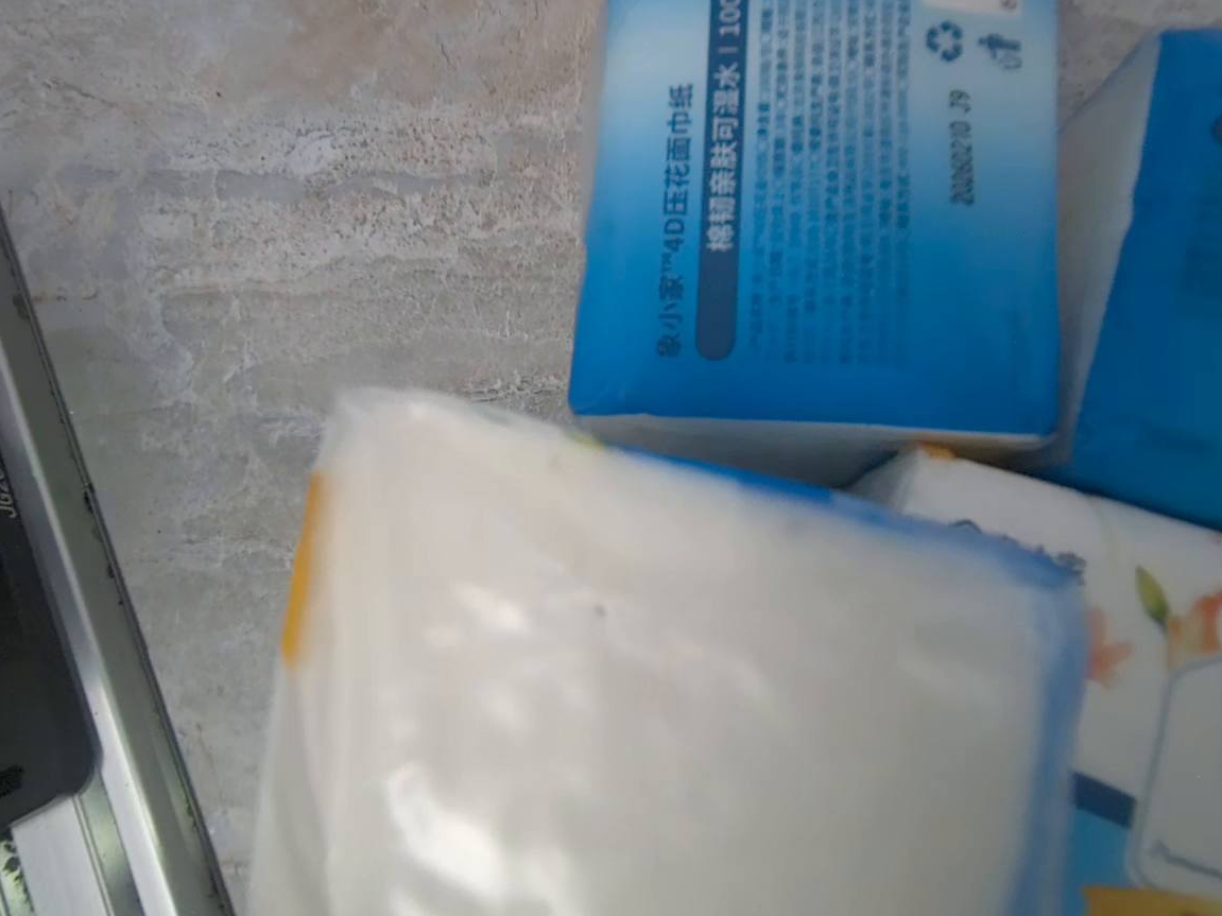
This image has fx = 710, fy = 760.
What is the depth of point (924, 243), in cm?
13.3
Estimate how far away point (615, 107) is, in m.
0.143
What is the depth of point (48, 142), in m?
0.232
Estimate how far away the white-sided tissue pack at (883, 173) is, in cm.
13.6
